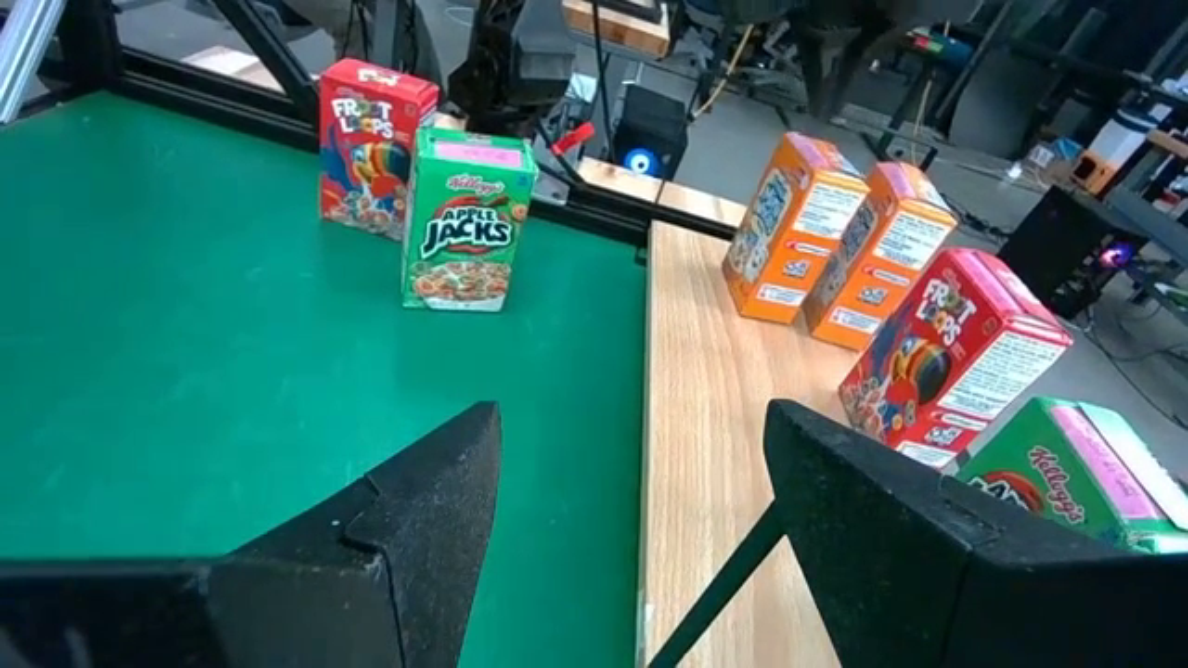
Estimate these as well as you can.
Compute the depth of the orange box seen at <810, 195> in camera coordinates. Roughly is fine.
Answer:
39 centimetres.
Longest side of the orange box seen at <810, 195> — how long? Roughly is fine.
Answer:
13 centimetres.
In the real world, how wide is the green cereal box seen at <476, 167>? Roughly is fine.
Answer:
7 centimetres.
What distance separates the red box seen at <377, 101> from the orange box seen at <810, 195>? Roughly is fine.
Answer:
30 centimetres.
